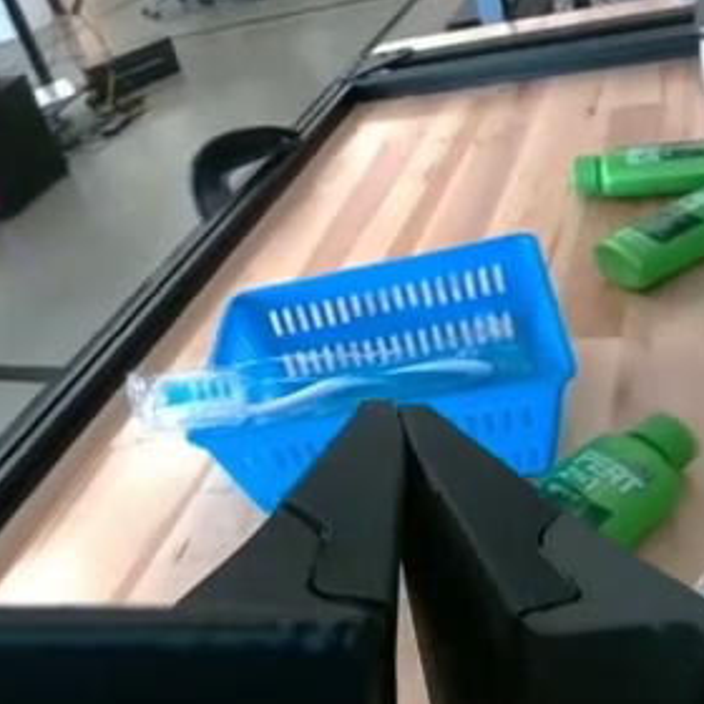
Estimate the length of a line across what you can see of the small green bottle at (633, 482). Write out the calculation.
True size ~ 3.4 cm
Opposite edges: (597, 441), (664, 516)
Size in the image = sqrt((664 - 597)**2 + (516 - 441)**2) = 101 px
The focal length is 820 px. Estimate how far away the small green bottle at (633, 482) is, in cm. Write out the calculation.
Depth = focal length * true size / size in the image = 820 * 3.4 / 101 = 27.6 cm
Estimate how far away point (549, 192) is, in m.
0.535
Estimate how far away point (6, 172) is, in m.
3.415
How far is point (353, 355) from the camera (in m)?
0.410
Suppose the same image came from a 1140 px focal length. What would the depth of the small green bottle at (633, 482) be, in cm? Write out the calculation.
Depth = focal length * true size / size in the image = 1140 * 3.4 / 101 = 38.4 cm
